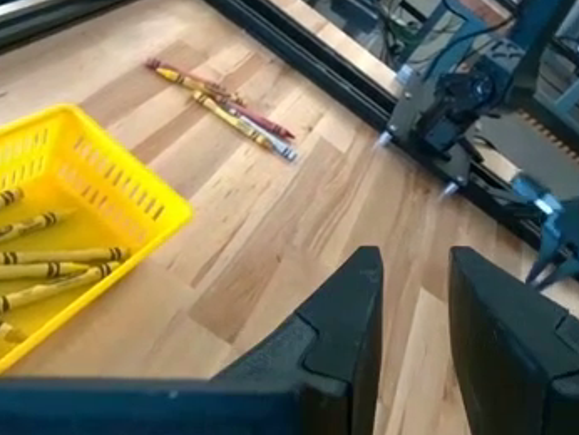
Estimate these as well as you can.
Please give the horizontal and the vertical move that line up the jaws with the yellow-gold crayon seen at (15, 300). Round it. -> left 21 cm / down 11 cm
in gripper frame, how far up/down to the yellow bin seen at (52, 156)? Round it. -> down 5 cm
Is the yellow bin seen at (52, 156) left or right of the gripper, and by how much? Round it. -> left 23 cm
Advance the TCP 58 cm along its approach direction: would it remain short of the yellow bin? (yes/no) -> no
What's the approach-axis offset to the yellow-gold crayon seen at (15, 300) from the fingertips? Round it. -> 16 cm
